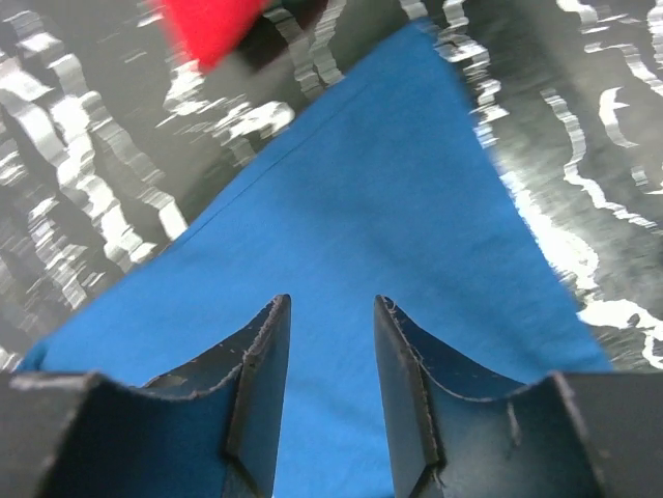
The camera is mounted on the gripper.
Relative to the camera, is point column 248, row 228 nearer than point column 638, row 118? (Y/N)
Answer:
N
How distant is point column 421, row 461 from point column 638, row 118?
Answer:
7.3 inches
what depth is point column 19, row 280 at
Answer:
12.3 inches
closest to cam between point column 238, row 79 and point column 281, row 481?
Answer:
point column 238, row 79
From where this photo was taken, how far away is point column 421, row 461?
Answer:
2.7 inches
Give the 3D distance separating point column 19, row 280 and point column 248, row 228.
Answer:
8.2 inches
how far is it point column 281, row 481 to point column 238, row 79
Answer:
11.2 inches
